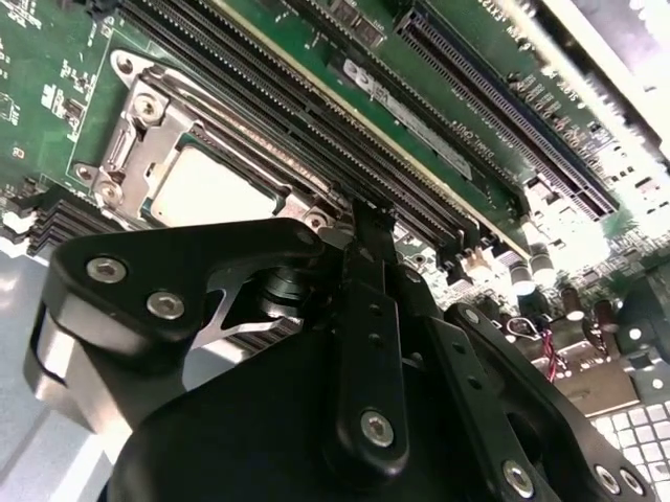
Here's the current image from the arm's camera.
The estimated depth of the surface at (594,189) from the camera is 13 centimeters.
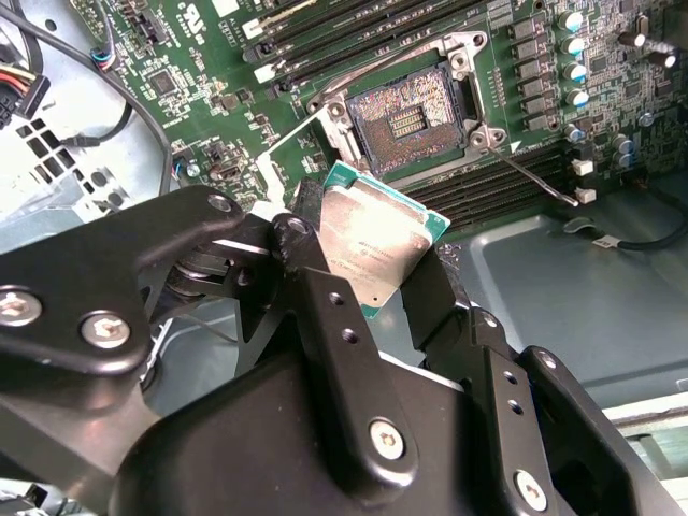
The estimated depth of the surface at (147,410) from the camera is 6 centimeters.
